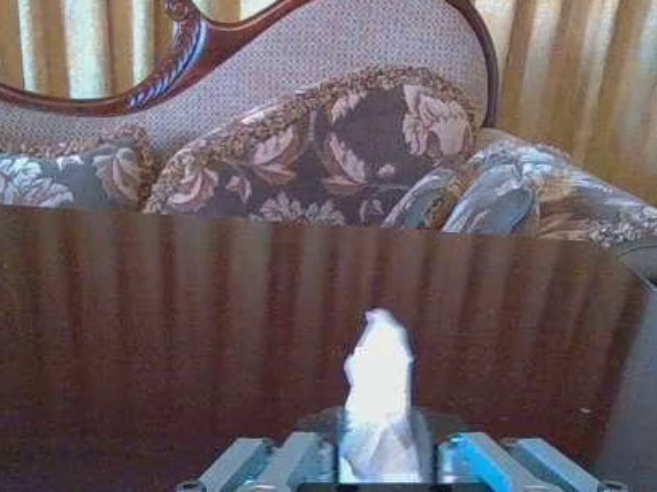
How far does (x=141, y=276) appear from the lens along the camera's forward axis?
404 mm

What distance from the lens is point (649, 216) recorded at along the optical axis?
906 mm

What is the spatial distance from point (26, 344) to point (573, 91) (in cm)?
224.7

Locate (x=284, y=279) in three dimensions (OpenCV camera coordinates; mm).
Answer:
(-28, 23, 418)

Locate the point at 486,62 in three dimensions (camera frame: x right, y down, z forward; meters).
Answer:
(0.402, -0.466, 1.617)

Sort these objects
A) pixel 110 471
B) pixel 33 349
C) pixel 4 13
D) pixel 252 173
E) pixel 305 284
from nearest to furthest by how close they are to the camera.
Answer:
1. pixel 110 471
2. pixel 33 349
3. pixel 305 284
4. pixel 252 173
5. pixel 4 13

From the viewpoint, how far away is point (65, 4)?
6.597ft

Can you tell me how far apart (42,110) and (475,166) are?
1.05m

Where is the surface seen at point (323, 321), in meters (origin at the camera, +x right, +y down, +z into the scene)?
(-0.003, 0.045, 0.367)

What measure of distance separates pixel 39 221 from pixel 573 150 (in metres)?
2.12

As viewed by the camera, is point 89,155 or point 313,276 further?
point 89,155

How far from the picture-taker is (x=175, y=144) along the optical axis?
1.56 m

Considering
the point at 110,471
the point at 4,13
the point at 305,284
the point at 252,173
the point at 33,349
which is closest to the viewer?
the point at 110,471

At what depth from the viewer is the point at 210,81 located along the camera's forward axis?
5.232 feet

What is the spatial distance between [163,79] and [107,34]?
57.2cm

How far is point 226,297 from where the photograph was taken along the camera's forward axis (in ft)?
1.26

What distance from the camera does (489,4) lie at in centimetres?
211.1

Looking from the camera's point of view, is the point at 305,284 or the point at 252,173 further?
the point at 252,173

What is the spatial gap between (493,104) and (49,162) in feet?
3.61

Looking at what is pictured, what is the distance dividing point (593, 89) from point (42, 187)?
70.94 inches

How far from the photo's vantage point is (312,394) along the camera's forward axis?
29.6 cm

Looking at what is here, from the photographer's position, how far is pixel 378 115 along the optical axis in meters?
1.38
